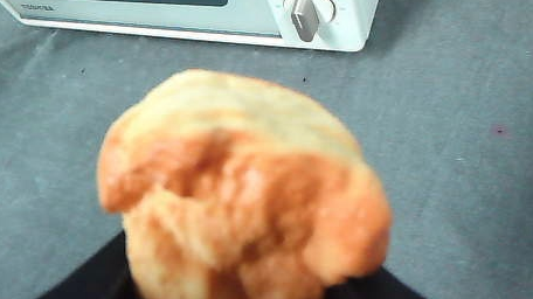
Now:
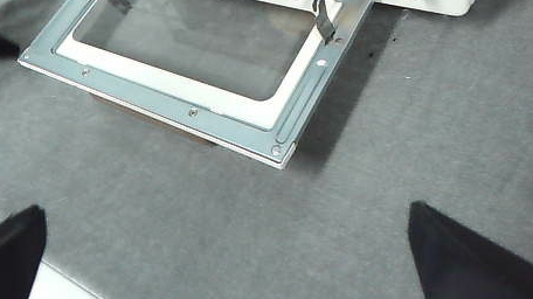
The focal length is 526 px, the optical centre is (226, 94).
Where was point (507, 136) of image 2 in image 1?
[418, 160]
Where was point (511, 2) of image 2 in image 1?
[404, 31]
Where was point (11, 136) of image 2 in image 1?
out of view
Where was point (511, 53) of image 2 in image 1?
[410, 79]
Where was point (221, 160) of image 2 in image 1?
hidden
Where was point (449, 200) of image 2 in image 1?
hidden
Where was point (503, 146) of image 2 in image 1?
[416, 171]
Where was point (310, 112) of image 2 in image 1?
hidden
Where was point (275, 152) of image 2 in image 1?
hidden
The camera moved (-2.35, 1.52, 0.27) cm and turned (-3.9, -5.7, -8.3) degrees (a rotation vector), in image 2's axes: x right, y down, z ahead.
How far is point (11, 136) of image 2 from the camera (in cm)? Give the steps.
Same point in image 1: out of view, so can't triangulate
Depth by eye ≈ 50.2 cm
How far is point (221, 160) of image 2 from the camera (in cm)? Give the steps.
Same point in image 1: hidden, so can't triangulate
Depth by eye ≈ 41.3 cm
